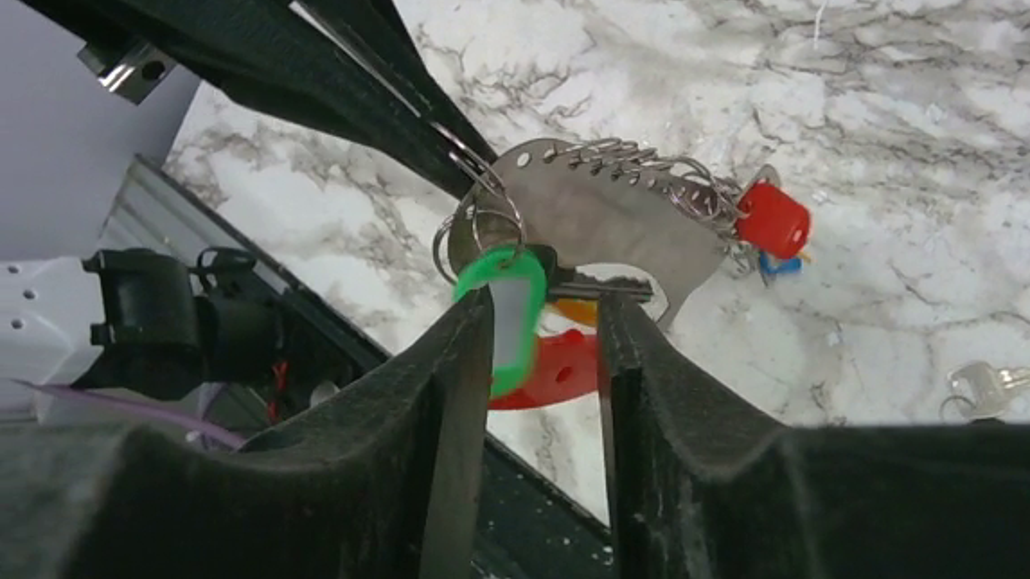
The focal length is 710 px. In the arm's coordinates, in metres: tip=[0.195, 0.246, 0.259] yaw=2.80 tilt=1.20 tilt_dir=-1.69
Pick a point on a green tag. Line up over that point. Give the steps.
Green tag: pixel (511, 270)
Spot straight below the gripper: (802, 362)
Error right in the picture ≈ -0.017 m
Error up in the picture ≈ 0.011 m
Picture right, in the arm's axes = (cos(yaw), sin(yaw)) = (cos(2.80), sin(2.80)) = (-0.942, 0.335)
Picture up, in the arm's axes = (-sin(yaw), cos(yaw)) = (-0.335, -0.942)
Move = error right × picture right + error up × picture up = -0.017 × (-0.942, 0.335) + 0.011 × (-0.335, -0.942) = (0.012, -0.016) m
Target = tip + move = (0.195, 0.246) + (0.012, -0.016) = (0.207, 0.230) m
Length of the move = √(0.012² + (-0.016)²) = 0.02000 m
Lined up already (within 0.02 m)? 0.02000 ≥ 0.02, so no
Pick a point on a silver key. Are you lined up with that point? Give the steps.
Silver key: pixel (982, 387)
Spot straight below the gripper: (802, 362)
Error right in the picture ≈ 0.079 m
Error up in the picture ≈ -0.016 m
Picture right, in the arm's axes = (cos(yaw), sin(yaw)) = (cos(2.80), sin(2.80)) = (-0.942, 0.335)
Picture up, in the arm's axes = (-sin(yaw), cos(yaw)) = (-0.335, -0.942)
Move = error right × picture right + error up × picture up = 0.079 × (-0.942, 0.335) + (-0.016) × (-0.335, -0.942) = (-0.069, 0.042) m
Target = tip + move = (0.195, 0.246) + (-0.069, 0.042) = (0.126, 0.288) m
Length of the move = √((-0.069)² + 0.042²) = 0.081 m
Lined up (within 0.02 m)? 0.081 ≥ 0.02, so no
